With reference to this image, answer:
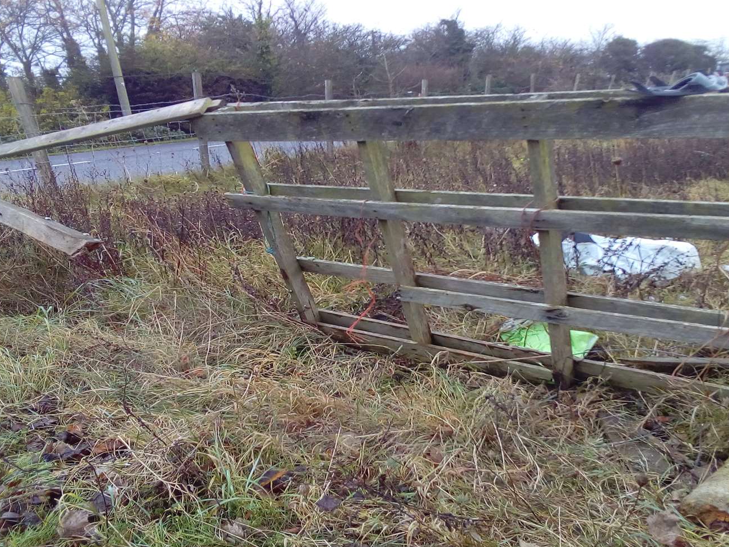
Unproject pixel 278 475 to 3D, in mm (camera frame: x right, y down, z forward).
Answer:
(-402, 942, 3080)

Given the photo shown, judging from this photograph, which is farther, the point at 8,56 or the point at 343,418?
the point at 8,56

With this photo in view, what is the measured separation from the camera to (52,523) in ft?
9.43

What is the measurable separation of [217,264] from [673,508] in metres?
3.96

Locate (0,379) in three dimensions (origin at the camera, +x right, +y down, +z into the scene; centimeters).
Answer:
(-224, 65, 409)

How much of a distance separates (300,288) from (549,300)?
1.82m

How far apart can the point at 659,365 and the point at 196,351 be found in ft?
9.58

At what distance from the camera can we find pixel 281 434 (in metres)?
3.40

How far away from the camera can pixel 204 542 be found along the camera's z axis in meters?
2.74

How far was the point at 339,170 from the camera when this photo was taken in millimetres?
7969

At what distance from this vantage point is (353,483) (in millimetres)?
2978

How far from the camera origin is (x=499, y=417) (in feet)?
11.2

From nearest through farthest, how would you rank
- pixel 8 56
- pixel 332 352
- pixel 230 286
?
pixel 332 352, pixel 230 286, pixel 8 56

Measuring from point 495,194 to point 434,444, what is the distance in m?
1.46

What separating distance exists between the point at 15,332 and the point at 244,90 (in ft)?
43.9

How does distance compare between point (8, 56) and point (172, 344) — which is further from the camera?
point (8, 56)

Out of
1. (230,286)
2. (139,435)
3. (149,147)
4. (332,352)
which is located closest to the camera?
(139,435)

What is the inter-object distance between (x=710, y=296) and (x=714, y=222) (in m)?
2.13

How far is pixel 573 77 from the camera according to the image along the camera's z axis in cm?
1593

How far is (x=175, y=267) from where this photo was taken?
5.48 meters

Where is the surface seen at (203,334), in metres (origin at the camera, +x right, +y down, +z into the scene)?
(-1.15, 0.44, 4.72)

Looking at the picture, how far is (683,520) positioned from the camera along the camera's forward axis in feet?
8.94

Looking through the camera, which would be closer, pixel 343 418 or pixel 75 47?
pixel 343 418
